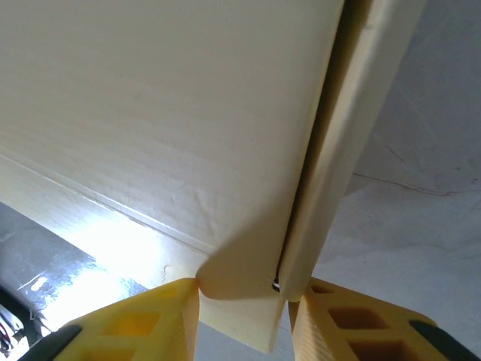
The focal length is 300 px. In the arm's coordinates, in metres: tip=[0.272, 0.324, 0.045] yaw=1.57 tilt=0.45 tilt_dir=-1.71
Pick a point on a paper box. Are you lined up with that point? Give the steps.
Paper box: at (188, 128)
Spot straight below the gripper: (241, 292)
Offset right in the picture ≈ -0.009 m
Offset up in the picture ≈ 0.054 m
Picture right, in the arm's axes = (cos(yaw), sin(yaw)) = (cos(1.57), sin(1.57)) = (0.001, 1.000)
Picture up, in the arm's axes = (-sin(yaw), cos(yaw)) = (-1.000, 0.001)
Move = offset right × picture right + offset up × picture up = -0.009 × (0.001, 1.000) + 0.054 × (-1.000, 0.001) = (-0.054, -0.009) m
New position = tip + move = (0.272, 0.324) + (-0.054, -0.009) = (0.218, 0.315) m
Distance to move = √((-0.054)² + (-0.009)²) = 0.055 m
Lined up (within 0.02 m)? 0.055 ≥ 0.02, so no
